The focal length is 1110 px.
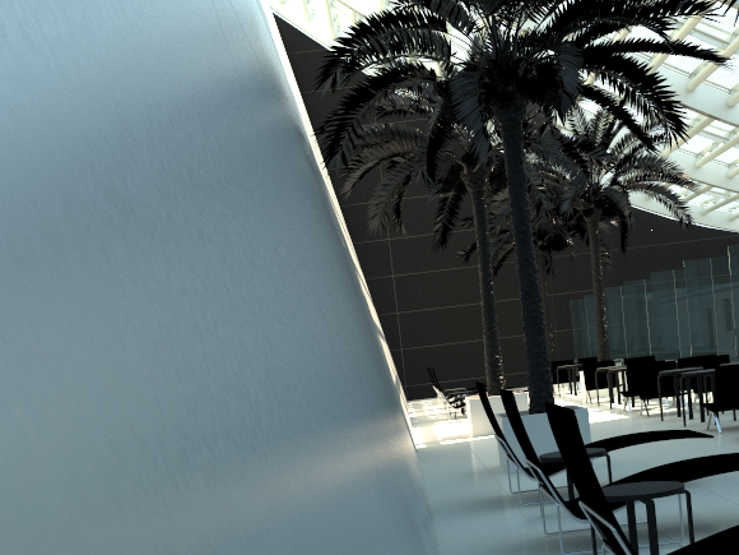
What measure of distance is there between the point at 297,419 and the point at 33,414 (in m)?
1.32

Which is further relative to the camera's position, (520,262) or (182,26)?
(520,262)

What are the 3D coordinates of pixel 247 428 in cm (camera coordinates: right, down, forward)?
(-15, 18, 134)

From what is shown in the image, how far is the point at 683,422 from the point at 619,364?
13.7m

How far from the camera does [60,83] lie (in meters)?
1.03

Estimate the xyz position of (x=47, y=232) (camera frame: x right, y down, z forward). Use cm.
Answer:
(-22, -3, 80)

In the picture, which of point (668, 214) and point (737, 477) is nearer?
point (737, 477)

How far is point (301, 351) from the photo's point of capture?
2.51 m

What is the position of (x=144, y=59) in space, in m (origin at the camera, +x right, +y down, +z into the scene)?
(-0.32, -0.30, 1.67)

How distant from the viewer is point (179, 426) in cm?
97

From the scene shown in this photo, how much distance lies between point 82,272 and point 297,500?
0.77 metres

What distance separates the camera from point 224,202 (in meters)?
2.05

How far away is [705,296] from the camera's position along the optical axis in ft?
69.4

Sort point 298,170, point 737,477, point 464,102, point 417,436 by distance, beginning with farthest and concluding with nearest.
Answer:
point 417,436 → point 464,102 → point 737,477 → point 298,170

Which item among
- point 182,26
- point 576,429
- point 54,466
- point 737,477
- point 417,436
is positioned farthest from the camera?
point 417,436

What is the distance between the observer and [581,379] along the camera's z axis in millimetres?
26703

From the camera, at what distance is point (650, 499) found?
20.8 feet

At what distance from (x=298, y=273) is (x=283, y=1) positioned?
35844 millimetres

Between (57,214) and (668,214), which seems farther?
(668,214)

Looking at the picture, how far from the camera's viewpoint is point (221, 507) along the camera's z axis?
3.32ft

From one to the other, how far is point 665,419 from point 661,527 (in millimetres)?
10078

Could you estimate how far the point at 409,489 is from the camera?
6.75 meters

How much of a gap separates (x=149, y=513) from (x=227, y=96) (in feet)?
7.97
